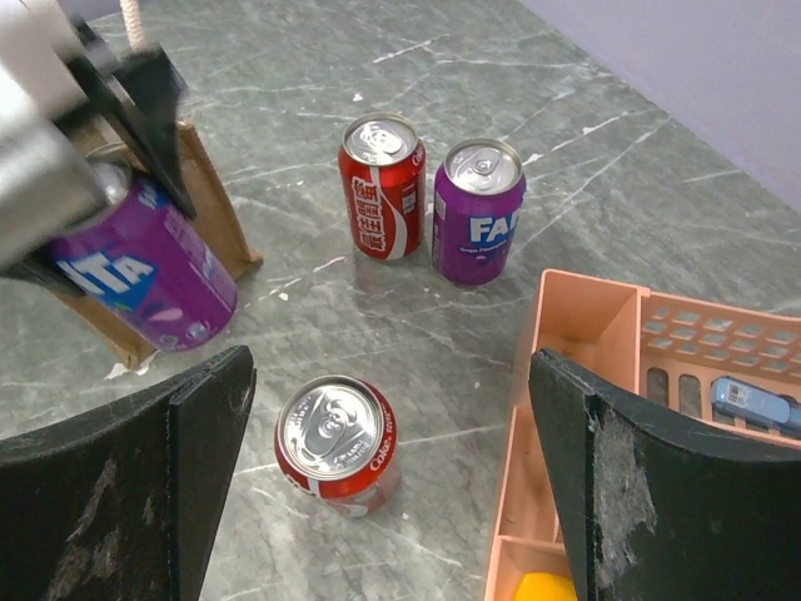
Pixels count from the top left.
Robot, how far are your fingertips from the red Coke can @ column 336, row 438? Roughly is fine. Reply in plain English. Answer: The red Coke can @ column 336, row 438 lies roughly 116 mm from the fingertips.
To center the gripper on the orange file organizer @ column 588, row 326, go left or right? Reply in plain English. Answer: Compared with the jaws, the orange file organizer @ column 588, row 326 is off to the right.
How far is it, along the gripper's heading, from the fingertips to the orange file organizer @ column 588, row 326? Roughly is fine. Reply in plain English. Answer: The approach-axis offset between the TCP and the orange file organizer @ column 588, row 326 is 136 mm.
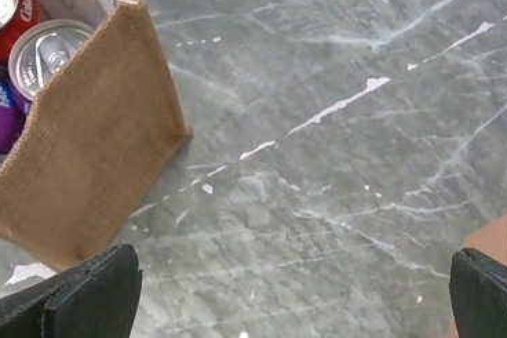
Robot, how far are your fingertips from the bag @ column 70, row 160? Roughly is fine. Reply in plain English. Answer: The bag @ column 70, row 160 lies roughly 207 mm from the fingertips.
